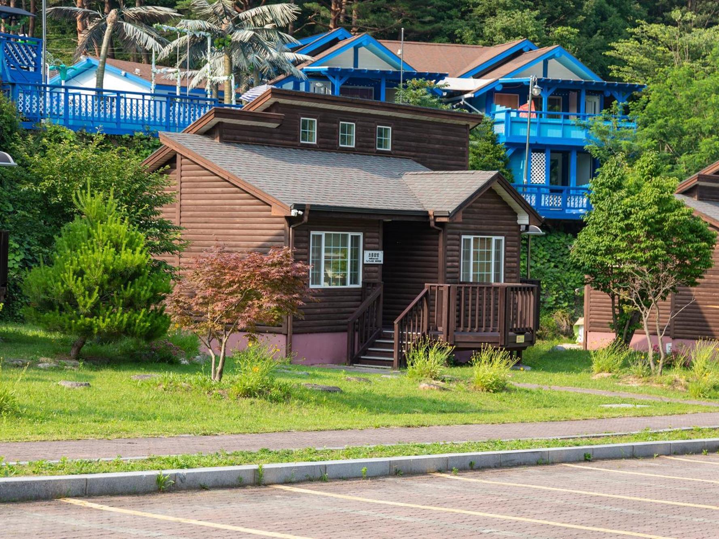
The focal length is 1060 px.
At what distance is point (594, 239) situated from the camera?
25814 millimetres

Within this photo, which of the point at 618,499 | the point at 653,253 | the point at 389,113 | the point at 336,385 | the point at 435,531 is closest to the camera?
the point at 435,531

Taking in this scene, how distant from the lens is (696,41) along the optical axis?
5578cm

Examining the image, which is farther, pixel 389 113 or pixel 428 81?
pixel 428 81

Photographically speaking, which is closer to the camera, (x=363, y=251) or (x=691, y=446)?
(x=691, y=446)

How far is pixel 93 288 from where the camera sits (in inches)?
710

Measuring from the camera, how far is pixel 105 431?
12.3m

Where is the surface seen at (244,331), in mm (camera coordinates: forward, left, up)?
(17328, 1889, -1014)

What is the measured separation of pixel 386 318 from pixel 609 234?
234 inches

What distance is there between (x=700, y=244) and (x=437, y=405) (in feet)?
34.2

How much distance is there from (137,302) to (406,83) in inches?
1378

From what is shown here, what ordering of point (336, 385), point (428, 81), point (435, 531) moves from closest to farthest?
point (435, 531) < point (336, 385) < point (428, 81)

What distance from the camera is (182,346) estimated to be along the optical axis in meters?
20.4

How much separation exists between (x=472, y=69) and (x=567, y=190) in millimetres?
13719

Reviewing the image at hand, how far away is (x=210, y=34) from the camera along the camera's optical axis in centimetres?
4812

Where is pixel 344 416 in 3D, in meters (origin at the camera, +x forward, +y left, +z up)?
(14.95, 0.21, -2.08)

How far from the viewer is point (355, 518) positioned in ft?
30.3

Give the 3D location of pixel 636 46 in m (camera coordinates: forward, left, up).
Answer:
(56.82, -14.89, 11.98)

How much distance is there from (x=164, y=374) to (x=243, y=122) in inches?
423

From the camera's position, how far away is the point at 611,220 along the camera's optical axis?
25314 millimetres

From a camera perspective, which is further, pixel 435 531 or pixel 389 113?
pixel 389 113

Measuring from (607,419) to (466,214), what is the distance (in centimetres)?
994

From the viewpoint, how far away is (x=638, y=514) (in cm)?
1017
